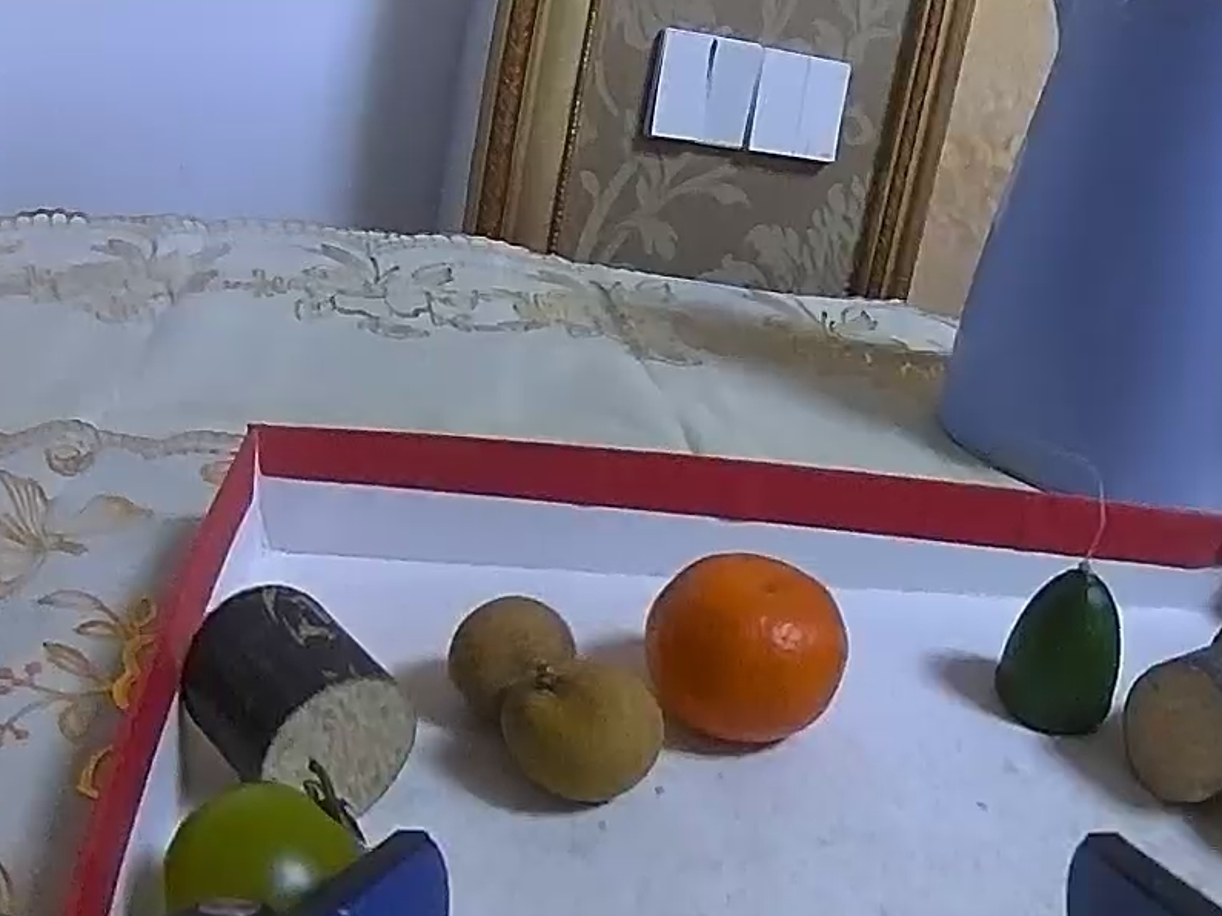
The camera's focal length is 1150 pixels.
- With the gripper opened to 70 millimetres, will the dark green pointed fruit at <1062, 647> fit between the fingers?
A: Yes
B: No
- A
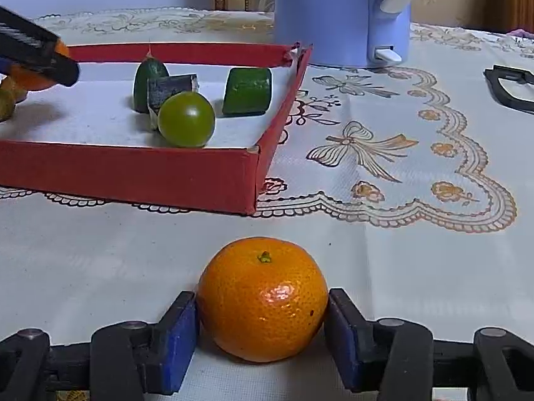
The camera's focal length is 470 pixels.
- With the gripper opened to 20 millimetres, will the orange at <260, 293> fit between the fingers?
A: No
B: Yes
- A
